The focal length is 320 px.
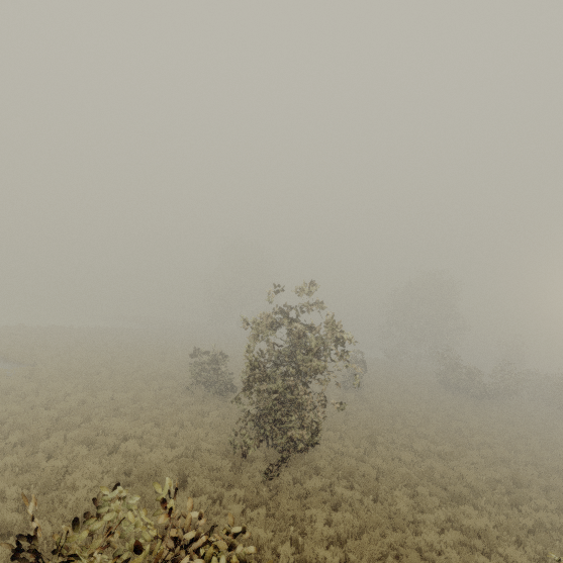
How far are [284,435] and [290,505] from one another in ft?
6.40

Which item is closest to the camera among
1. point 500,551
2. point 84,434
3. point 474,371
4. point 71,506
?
point 71,506

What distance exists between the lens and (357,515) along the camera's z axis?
9.45 metres

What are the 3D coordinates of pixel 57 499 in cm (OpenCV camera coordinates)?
(-597, 584, 860)

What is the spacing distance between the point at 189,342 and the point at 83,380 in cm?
2091

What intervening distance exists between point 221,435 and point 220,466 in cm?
275

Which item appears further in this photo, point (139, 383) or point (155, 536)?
point (139, 383)

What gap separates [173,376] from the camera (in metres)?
21.9

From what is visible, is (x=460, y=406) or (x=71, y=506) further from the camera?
(x=460, y=406)

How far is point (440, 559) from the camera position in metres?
8.29

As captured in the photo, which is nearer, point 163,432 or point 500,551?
point 500,551

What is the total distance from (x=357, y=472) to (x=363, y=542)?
3.94 metres

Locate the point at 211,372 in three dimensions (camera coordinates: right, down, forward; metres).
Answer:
(-4.26, 5.63, 19.74)

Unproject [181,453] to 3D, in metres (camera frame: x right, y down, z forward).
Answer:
(-3.79, 6.55, 12.23)

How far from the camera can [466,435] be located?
19.4 meters

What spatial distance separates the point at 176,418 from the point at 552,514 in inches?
575

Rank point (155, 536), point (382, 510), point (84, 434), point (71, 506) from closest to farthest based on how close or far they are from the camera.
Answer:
1. point (155, 536)
2. point (71, 506)
3. point (382, 510)
4. point (84, 434)

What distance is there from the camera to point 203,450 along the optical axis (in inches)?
508

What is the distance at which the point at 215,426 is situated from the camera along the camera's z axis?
49.4ft

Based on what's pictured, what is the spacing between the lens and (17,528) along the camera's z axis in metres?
7.45
